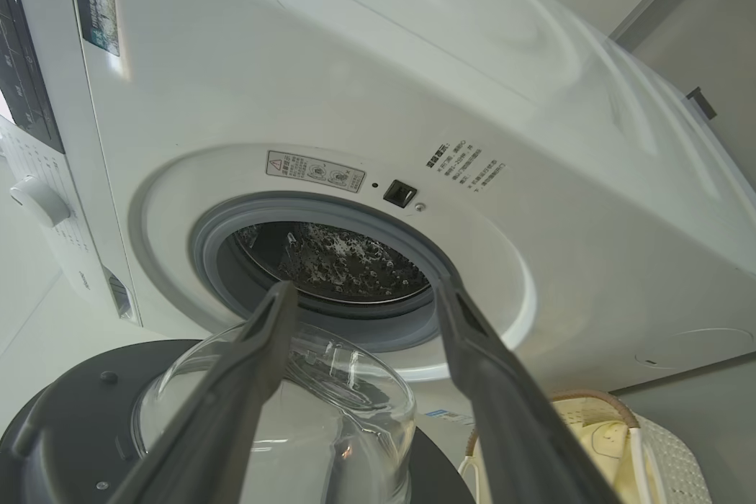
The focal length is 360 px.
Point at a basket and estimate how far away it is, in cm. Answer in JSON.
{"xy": [667, 474], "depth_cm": 32.8}
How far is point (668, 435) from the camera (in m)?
0.359
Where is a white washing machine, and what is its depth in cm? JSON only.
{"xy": [412, 132], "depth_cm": 23.1}
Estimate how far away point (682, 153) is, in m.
0.357
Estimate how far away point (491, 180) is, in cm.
25.1
